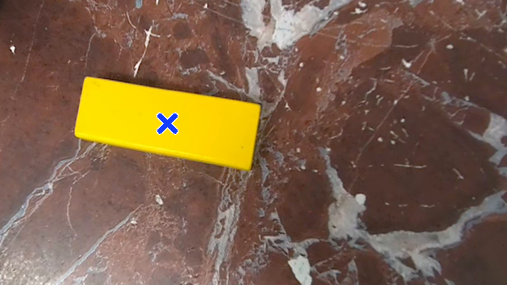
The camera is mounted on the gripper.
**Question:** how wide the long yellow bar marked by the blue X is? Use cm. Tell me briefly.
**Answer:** Approximately 3.1 centimetres.

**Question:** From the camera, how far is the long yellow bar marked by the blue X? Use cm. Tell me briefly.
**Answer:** About 20.4 centimetres from the camera.

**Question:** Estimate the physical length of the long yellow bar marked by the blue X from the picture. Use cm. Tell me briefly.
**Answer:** around 9.1 centimetres

